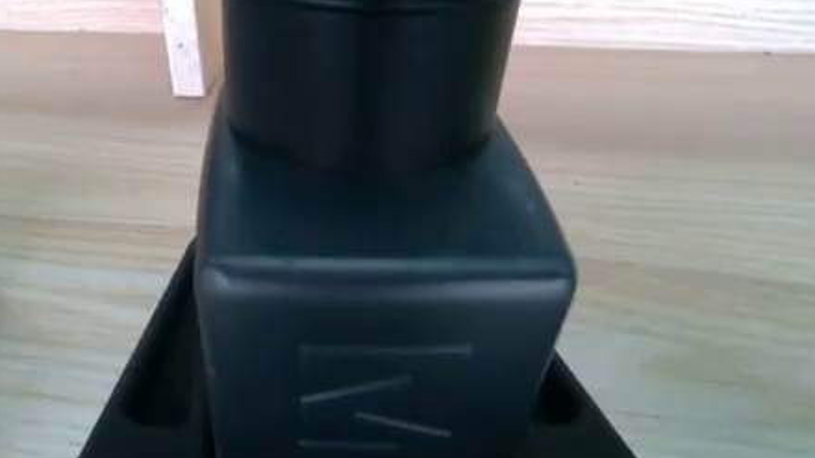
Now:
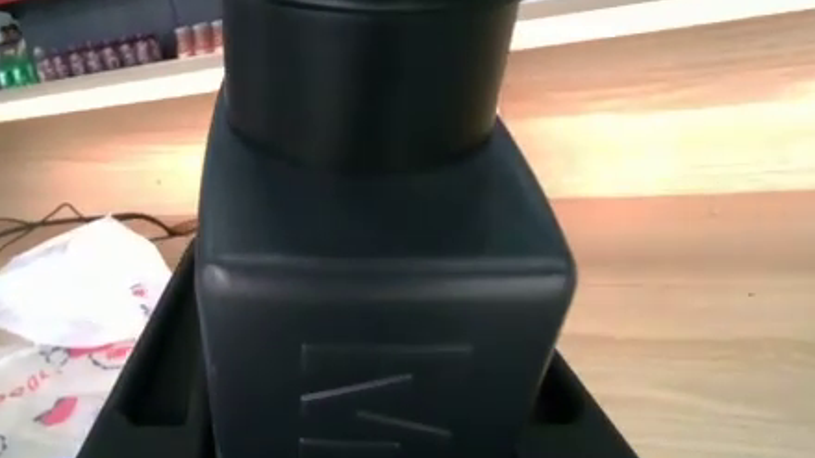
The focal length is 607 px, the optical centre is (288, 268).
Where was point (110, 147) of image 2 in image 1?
out of view
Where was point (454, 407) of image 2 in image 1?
on the gripper
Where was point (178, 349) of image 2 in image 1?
on the gripper
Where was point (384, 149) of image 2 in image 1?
on the gripper
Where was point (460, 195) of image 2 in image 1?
on the gripper
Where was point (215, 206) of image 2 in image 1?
on the gripper
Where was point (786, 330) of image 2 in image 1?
hidden
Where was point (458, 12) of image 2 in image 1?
on the gripper
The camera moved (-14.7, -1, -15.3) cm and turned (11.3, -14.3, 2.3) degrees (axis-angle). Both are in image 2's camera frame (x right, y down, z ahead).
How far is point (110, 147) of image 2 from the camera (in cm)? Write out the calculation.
Match in image 1: out of view, so can't triangulate
Estimated depth ~ 74.6 cm
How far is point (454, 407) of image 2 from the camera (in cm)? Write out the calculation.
Match in image 1: it moves with the camera, so can't triangulate
Estimated depth ~ 6.5 cm
